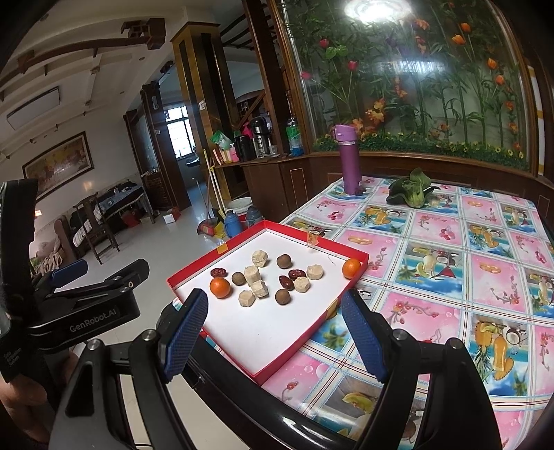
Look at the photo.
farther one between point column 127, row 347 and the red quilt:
Not in the image.
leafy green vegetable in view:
Yep.
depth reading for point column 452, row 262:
0.275 m.
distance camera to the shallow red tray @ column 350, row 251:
0.347 m.
